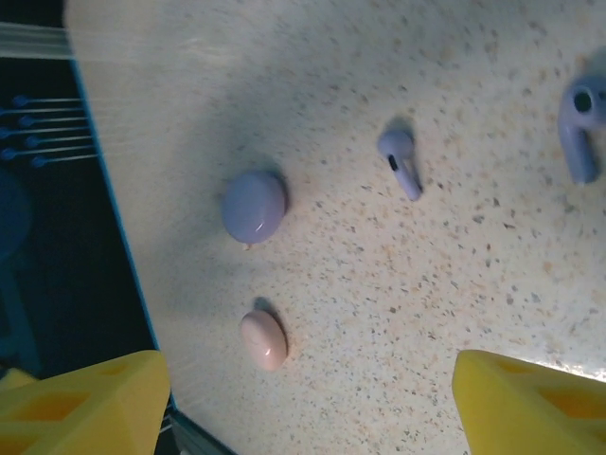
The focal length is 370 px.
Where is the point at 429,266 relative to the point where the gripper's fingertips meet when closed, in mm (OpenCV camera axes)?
(57, -18, 80)

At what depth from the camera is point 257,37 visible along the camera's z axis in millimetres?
234

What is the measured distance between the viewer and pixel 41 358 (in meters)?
0.615

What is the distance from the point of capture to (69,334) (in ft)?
2.110

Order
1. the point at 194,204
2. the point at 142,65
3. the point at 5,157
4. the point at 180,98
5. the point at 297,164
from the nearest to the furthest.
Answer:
1. the point at 297,164
2. the point at 180,98
3. the point at 194,204
4. the point at 142,65
5. the point at 5,157

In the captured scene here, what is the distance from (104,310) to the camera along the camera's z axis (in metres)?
0.679

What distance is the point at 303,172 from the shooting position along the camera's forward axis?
229 millimetres

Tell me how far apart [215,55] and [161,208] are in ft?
0.770

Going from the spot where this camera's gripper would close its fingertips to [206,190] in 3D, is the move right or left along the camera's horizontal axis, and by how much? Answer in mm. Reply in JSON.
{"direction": "left", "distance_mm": 91}

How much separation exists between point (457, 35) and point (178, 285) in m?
0.425

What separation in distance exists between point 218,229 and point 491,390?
29.5 cm

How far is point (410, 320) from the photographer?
19.0 cm

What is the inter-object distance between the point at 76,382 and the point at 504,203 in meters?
0.145

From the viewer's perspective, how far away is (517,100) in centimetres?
12.9

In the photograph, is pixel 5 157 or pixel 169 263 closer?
pixel 169 263

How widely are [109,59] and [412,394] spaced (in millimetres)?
532

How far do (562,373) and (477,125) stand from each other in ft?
0.320

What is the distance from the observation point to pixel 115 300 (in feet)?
2.273

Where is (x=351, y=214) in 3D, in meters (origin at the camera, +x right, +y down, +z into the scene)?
(0.026, -0.009, 0.204)

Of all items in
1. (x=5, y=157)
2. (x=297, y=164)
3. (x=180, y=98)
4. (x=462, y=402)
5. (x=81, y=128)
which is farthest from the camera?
(x=81, y=128)

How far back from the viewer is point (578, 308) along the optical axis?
12.9cm

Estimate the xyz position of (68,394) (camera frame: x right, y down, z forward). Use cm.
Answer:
(-4.6, 3.2, 7.1)

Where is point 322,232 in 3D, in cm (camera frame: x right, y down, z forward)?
(1.1, 0.1, 22.8)

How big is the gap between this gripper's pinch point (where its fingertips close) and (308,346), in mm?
183

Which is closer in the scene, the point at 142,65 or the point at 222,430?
the point at 142,65

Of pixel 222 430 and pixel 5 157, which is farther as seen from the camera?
pixel 5 157

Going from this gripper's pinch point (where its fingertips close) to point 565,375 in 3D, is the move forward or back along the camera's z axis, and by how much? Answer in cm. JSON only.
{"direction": "back", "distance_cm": 1.9}
